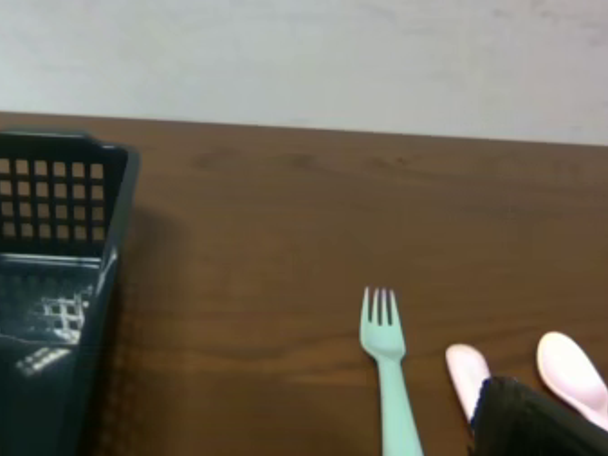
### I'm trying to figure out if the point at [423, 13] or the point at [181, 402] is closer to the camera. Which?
the point at [181, 402]

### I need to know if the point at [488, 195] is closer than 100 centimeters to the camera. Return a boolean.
true

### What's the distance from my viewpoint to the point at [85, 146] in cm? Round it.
34 centimeters

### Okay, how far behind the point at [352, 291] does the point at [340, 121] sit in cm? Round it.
22 centimeters

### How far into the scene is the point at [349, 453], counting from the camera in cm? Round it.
30 centimeters

